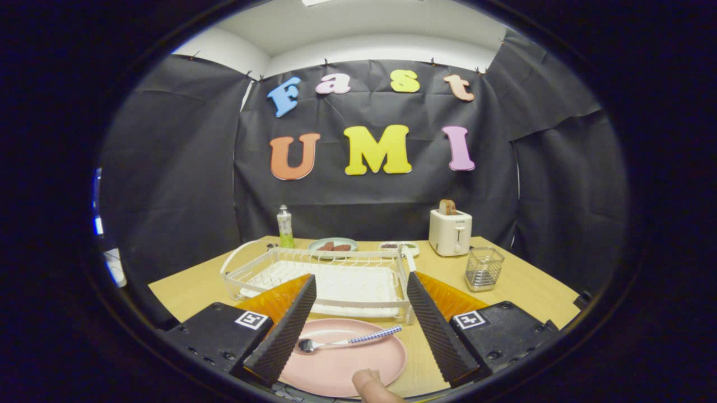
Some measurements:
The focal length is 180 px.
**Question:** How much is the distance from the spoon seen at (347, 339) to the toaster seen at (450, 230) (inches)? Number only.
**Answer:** 20.4

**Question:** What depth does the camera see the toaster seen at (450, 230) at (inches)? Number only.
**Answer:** 22.8

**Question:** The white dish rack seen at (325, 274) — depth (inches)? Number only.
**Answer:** 18.4

